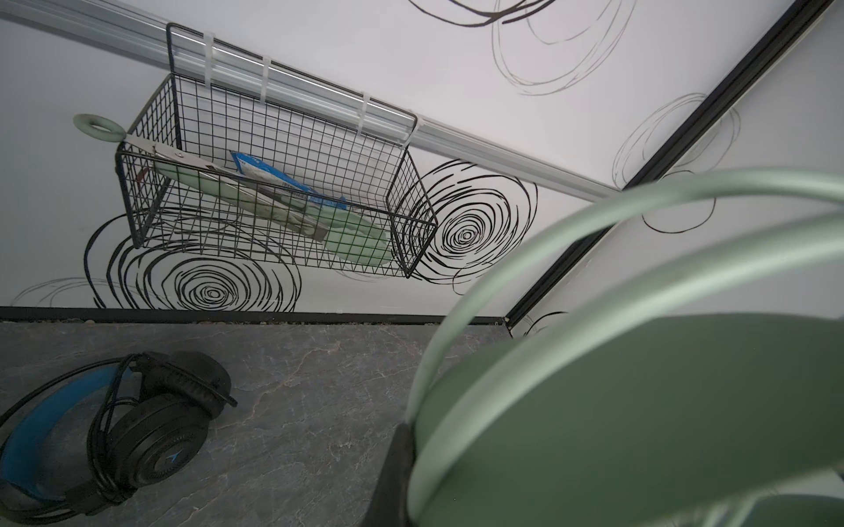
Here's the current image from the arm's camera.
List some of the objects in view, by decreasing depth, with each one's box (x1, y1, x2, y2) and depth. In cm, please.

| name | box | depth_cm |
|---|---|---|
| black headphones | [0, 351, 237, 524] | 34.4 |
| blue packet | [230, 151, 347, 210] | 30.8 |

